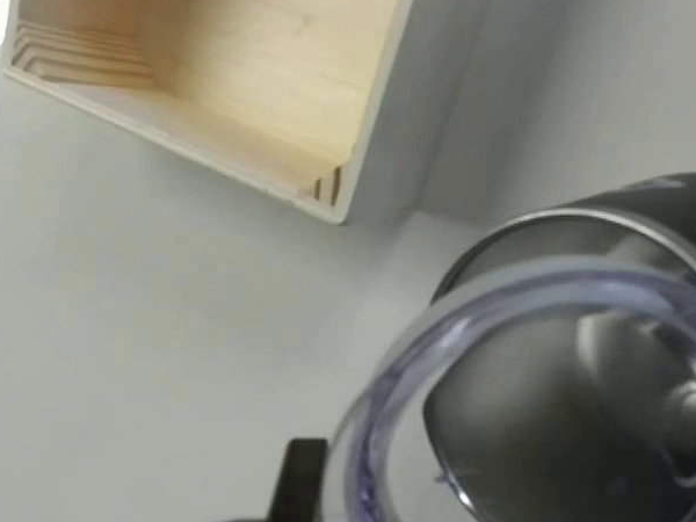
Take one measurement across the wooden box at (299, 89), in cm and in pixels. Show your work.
Real size ≈ 13.4 cm
Opposite edges: (40, 89), (456, 89)
Apparent size = 456 - 40 = 416 px
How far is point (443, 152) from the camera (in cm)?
29.5
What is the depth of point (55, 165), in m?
0.360
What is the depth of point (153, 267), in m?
0.355
